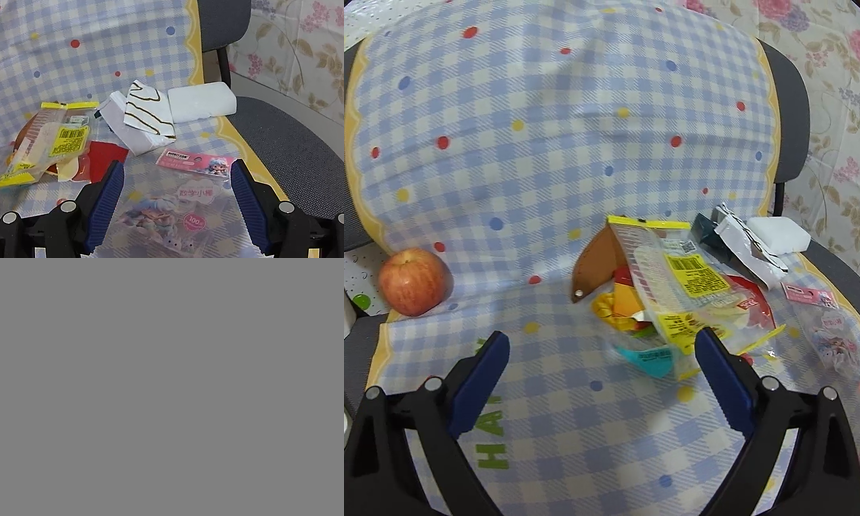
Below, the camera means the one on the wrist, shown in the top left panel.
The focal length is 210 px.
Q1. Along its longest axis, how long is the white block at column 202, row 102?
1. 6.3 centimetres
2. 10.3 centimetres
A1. 2. 10.3 centimetres

